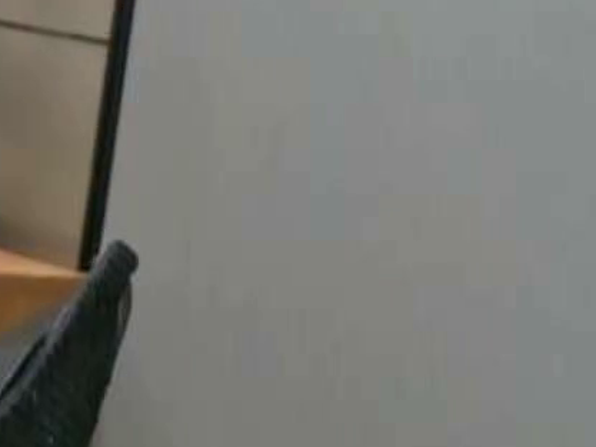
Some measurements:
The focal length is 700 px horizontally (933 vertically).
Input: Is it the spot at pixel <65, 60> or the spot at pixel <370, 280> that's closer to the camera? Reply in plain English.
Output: I'd say the spot at pixel <370, 280>.
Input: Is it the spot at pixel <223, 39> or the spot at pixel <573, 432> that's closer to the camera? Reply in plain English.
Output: I'd say the spot at pixel <573, 432>.
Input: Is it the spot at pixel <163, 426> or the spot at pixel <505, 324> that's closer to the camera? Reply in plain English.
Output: I'd say the spot at pixel <505, 324>.
